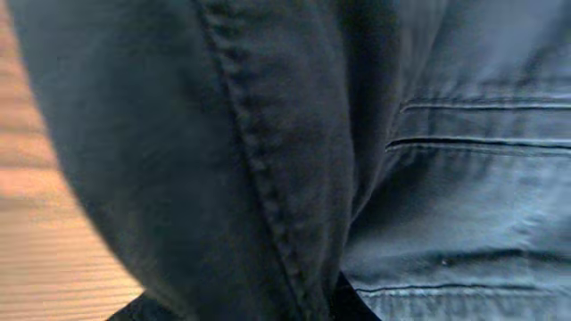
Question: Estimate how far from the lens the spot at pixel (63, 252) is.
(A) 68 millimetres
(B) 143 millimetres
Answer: B

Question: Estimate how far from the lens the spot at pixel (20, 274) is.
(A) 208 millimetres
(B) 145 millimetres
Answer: B

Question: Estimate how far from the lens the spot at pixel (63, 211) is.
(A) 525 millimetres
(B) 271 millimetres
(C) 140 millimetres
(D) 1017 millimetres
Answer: C

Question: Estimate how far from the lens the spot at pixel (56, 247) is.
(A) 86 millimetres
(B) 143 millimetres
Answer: B

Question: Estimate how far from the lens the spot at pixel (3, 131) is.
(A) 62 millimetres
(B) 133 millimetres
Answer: B

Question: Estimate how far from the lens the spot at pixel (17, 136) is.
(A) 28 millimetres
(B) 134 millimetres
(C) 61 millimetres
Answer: B

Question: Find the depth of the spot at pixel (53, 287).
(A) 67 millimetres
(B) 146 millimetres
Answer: B

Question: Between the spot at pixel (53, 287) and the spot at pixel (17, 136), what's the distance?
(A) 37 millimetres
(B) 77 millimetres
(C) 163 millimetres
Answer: B

